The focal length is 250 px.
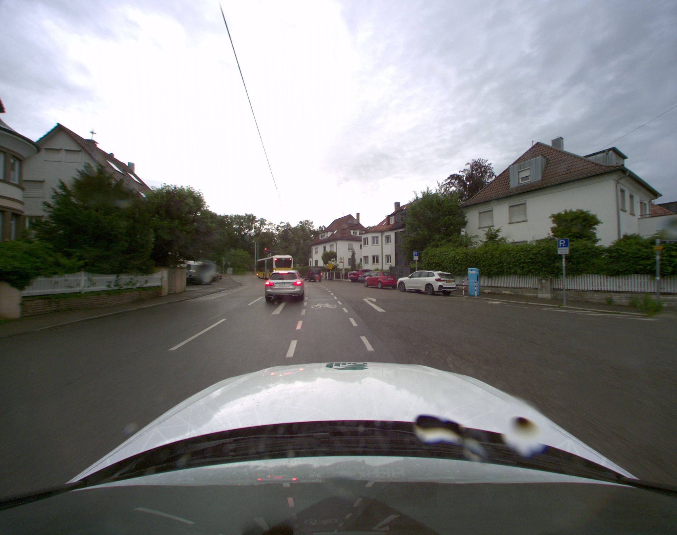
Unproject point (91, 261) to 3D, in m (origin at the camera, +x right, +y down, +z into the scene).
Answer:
(-11.94, -0.23, 12.00)

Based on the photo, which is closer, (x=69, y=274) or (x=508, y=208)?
(x=69, y=274)

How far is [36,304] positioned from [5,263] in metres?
1.90

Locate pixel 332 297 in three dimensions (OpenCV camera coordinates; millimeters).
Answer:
(-529, 1507, 12148)

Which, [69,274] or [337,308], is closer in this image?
[337,308]

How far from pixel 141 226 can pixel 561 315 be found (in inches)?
719

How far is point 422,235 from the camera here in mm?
23245

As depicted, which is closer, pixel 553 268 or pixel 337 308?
pixel 337 308

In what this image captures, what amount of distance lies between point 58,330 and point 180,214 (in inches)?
443

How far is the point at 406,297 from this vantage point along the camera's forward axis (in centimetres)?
1257

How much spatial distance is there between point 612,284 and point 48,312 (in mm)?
24311

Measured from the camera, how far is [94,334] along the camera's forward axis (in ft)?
19.8

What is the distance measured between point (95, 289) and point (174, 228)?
5298mm

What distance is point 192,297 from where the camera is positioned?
593 inches

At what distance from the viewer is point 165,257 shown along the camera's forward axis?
17.2 meters

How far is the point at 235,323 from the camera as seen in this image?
6.76 metres

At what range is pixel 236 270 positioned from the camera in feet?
234

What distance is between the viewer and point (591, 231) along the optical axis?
13.9 metres

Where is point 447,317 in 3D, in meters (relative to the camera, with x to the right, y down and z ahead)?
(3.02, 1.48, 7.34)

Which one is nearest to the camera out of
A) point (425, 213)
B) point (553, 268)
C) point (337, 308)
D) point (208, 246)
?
point (337, 308)

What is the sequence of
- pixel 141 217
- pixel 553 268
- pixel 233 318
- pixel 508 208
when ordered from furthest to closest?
pixel 508 208, pixel 553 268, pixel 141 217, pixel 233 318

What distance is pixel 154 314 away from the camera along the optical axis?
8.87 metres

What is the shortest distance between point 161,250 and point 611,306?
24.2 m
